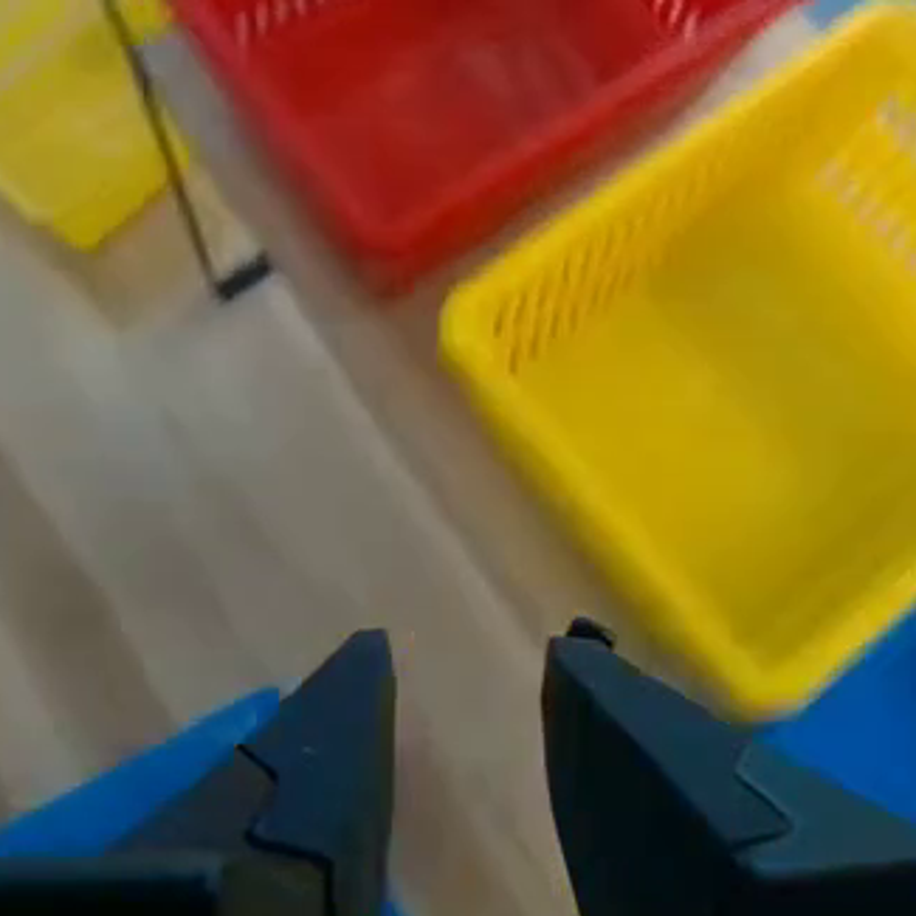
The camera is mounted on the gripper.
> the yellow basket at column 821, row 339 less than 3.8 inches from the end effector fingertips
Answer in JSON.
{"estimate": false}
